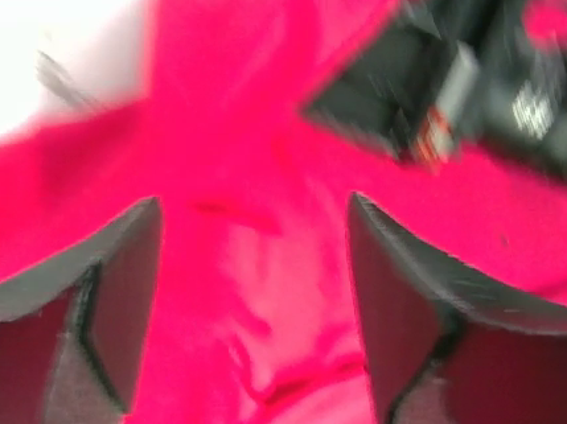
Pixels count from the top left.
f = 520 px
How long is a straight line from the fingertips to the magenta cloth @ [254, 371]? Measured at the fingertips, my distance to the magenta cloth is 0.153 meters.
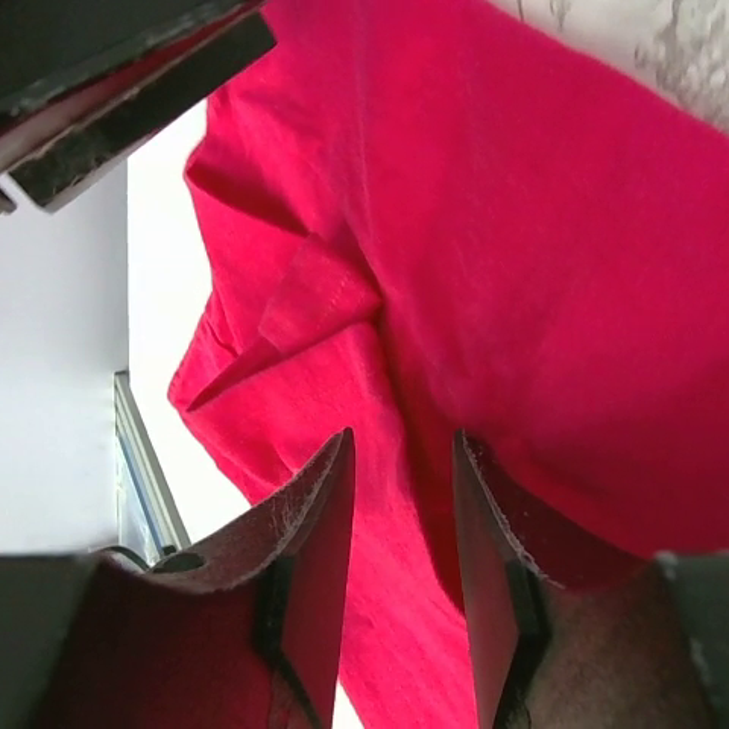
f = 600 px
How long is a straight line from the fingertips to the cloth @ [465, 228]? Measured at the fingertips, my distance to the cloth @ [465, 228] is 0.056 meters.
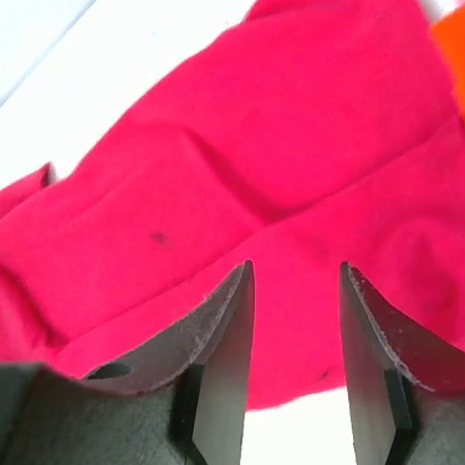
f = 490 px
How long is a straight line from the fingertips to the magenta cloth @ [306, 147]? Measured at the fingertips, my distance to the magenta cloth @ [306, 147] is 0.174 meters.
